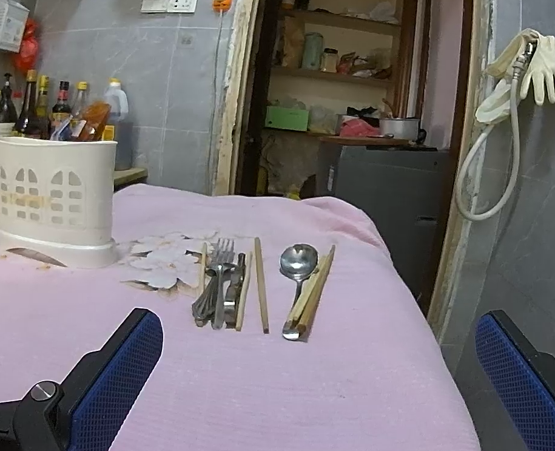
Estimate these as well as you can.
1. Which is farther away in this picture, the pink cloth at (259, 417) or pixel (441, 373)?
Pixel (441, 373)
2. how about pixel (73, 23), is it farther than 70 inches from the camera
Nope
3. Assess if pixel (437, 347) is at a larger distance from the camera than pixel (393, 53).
Nope
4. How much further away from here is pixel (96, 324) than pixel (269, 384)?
1.4 inches
